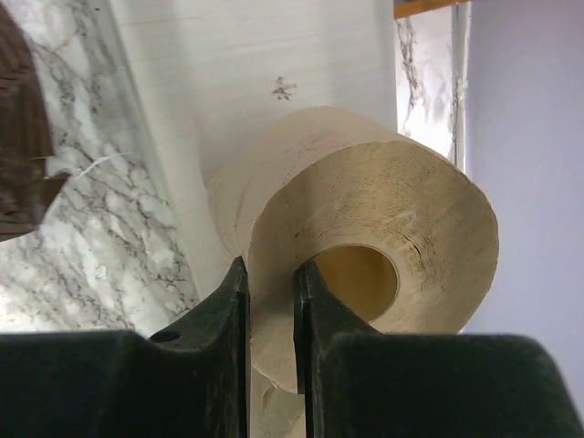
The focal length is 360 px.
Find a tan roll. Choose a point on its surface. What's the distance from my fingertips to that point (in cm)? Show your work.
Where the fingertips would meet: pixel (277, 264), depth ≈ 14.9 cm
Tan roll: pixel (329, 182), depth ≈ 12.0 cm
Ahead = object depth − fingertip depth = 12.0 − 14.9 = -2.9 cm
Right of the fingertips ≈ 1.9 cm
Down from the fingertips ≈ -3.1 cm
Distance = √(ahead² + right² + down²) = √((-2.9)² + 1.9² + (-3.1)²) = 4.7 cm
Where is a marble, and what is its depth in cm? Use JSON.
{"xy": [104, 265], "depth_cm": 26.6}
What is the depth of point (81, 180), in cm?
24.2
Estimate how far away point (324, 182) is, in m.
0.120
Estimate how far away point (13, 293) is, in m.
0.238
